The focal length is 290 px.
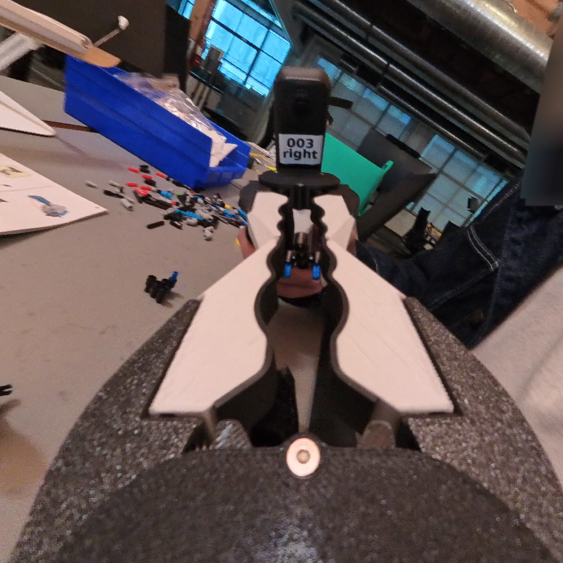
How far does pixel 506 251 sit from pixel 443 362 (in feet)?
0.84

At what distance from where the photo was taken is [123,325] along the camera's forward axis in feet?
0.78

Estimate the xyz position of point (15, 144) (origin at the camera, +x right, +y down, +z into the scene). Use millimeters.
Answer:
(-315, -165, 371)

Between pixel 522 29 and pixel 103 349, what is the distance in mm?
4101

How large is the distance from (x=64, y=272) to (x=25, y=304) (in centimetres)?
4.4

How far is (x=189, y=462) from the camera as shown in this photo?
54 mm

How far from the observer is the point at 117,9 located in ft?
1.33

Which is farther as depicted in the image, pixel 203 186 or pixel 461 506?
pixel 203 186

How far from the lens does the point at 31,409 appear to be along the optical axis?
0.547 feet

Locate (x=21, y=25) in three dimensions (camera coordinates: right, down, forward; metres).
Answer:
(-0.277, -0.276, 0.326)

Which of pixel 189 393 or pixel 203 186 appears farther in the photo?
pixel 203 186

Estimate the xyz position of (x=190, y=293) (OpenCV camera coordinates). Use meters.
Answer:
(-0.091, 0.011, 0.307)

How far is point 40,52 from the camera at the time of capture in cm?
271.2

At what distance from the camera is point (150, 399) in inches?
2.71

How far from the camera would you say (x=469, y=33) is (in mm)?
2684

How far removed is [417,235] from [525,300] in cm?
461.5

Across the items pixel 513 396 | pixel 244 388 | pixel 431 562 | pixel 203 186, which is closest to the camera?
pixel 431 562

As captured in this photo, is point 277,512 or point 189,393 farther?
point 189,393

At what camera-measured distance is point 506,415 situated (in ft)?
0.20

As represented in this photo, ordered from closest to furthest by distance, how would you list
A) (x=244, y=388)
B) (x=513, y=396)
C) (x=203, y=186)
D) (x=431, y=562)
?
1. (x=431, y=562)
2. (x=244, y=388)
3. (x=513, y=396)
4. (x=203, y=186)

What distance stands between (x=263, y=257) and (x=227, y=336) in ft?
0.14

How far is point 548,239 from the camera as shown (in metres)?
0.24

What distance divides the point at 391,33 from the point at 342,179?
15.496 ft
